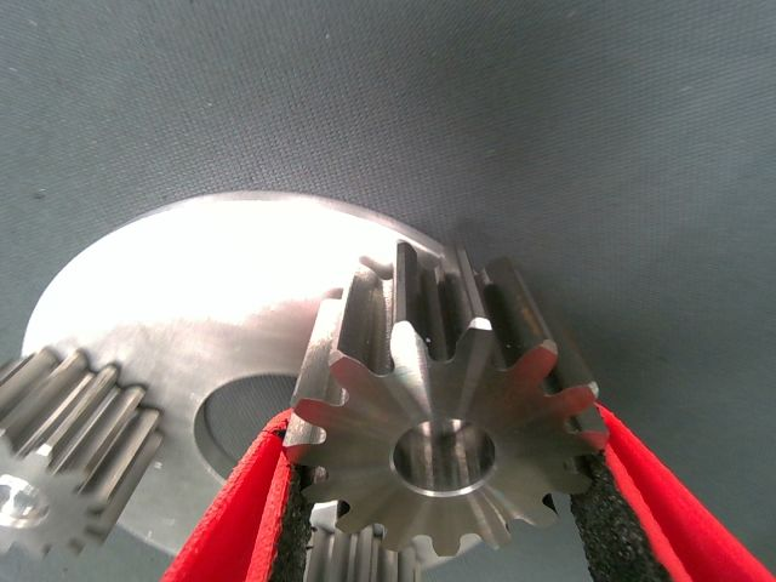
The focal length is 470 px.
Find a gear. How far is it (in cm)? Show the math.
Position in the image: (434, 415)
Opposite edges: (313, 500), (547, 328)
Size in the image = sqrt((547 - 313)^2 + (500 - 328)^2) = 290 px
Physical size: about 4.7 cm
Depth = focal length * physical size / size in the image = 470 * 4.7 / 290 = 7.6 cm
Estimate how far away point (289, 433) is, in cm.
7.4
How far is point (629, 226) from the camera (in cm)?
10.3
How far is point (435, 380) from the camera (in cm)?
6.7
